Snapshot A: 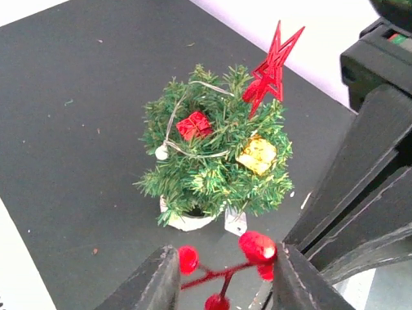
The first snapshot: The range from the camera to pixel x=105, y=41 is 71.9 centimeters.
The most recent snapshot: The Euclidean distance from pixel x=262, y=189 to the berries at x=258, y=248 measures 24.5 centimeters.
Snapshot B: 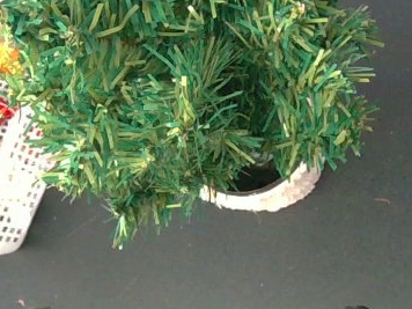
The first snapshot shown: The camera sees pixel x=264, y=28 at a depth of 88.4 centimeters.
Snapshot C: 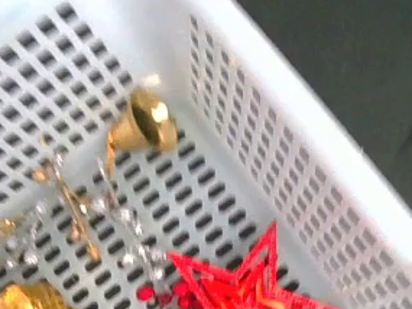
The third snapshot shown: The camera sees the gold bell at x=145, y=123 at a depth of 31.7 centimeters.
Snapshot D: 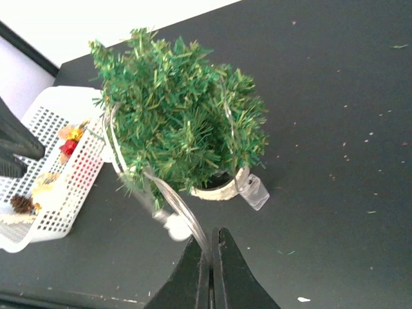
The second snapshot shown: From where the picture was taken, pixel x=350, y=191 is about 36.7 centimeters away.
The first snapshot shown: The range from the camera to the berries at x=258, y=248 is 10.0 centimeters.
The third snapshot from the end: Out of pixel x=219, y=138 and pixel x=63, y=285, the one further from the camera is pixel x=63, y=285.
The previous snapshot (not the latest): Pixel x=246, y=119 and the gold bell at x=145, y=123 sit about 7.9 centimeters from each other.
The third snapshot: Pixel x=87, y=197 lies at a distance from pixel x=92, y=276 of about 4.4 centimeters.
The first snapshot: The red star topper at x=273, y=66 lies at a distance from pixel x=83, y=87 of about 47.5 centimeters.
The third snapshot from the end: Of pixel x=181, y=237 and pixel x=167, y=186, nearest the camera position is pixel x=167, y=186.
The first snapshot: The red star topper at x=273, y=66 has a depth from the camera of 26.7 centimeters.
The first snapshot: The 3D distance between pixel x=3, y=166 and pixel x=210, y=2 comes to 70.6 centimeters.
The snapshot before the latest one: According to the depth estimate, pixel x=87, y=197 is 32.6 centimeters from the camera.
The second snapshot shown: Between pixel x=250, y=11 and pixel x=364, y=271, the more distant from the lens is pixel x=364, y=271.
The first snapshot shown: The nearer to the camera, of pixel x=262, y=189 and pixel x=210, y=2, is pixel x=262, y=189.
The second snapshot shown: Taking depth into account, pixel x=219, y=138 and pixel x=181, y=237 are 22.7 centimeters apart.
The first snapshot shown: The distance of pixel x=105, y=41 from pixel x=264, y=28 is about 43.3 centimeters.
